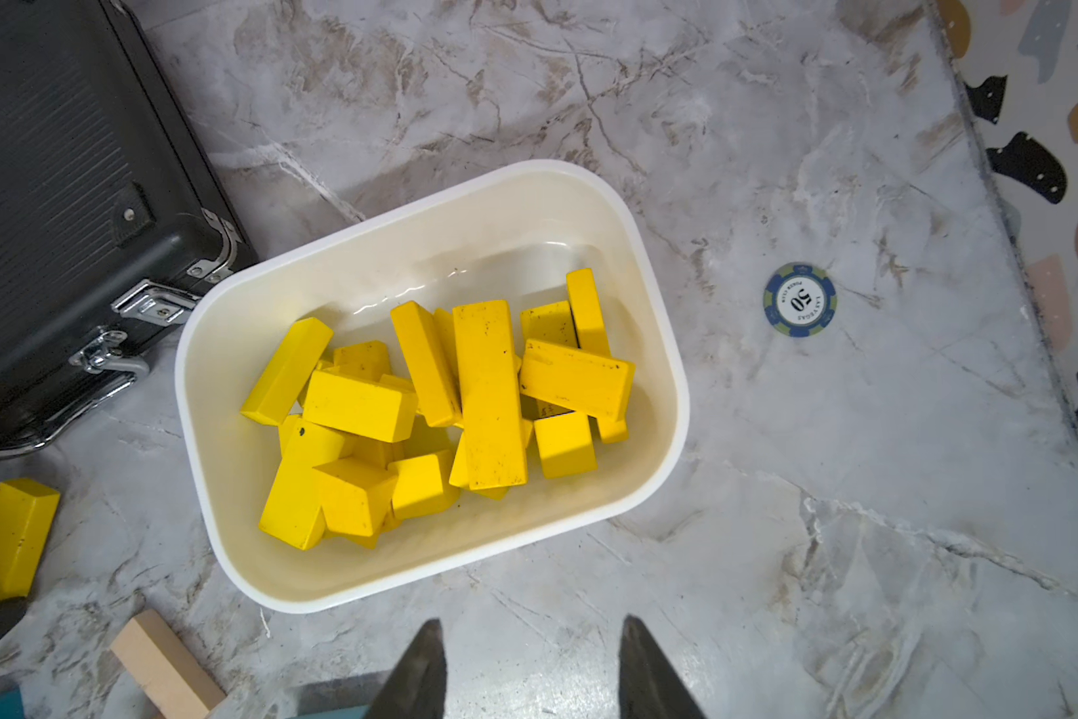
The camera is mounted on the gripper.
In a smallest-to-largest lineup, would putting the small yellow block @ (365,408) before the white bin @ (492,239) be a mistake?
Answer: no
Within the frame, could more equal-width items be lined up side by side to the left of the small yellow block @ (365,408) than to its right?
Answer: no
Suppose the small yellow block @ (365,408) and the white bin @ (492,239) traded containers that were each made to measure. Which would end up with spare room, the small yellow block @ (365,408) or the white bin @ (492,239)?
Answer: the small yellow block
